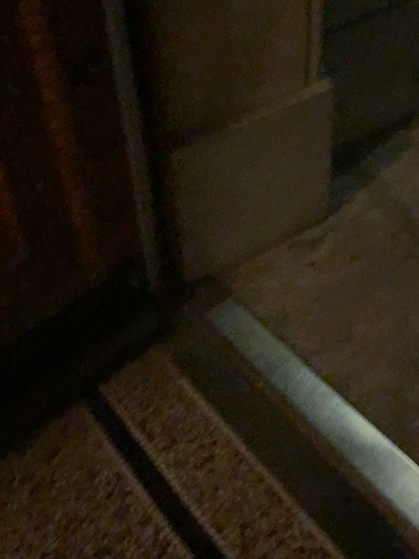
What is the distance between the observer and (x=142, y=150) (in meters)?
1.71

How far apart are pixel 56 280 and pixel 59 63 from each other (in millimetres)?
492

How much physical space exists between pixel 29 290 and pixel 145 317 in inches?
17.7

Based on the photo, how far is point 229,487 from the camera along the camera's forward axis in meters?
1.59

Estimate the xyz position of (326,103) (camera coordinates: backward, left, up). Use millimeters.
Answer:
(-2110, -354, 534)

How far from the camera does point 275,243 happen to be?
7.25ft

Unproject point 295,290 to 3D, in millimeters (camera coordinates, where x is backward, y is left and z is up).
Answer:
(-2072, -253, -32)

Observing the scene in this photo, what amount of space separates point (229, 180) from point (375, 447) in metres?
0.80

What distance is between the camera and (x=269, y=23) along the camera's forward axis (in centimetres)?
179

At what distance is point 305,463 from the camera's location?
1.61 metres

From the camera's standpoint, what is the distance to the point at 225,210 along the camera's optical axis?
201cm

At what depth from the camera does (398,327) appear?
1.93 meters

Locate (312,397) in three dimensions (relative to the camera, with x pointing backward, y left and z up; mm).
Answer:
(-1760, -254, -287)

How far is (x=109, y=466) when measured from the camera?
5.43 ft

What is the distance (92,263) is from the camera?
1.68 meters

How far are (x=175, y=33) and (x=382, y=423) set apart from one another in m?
1.04
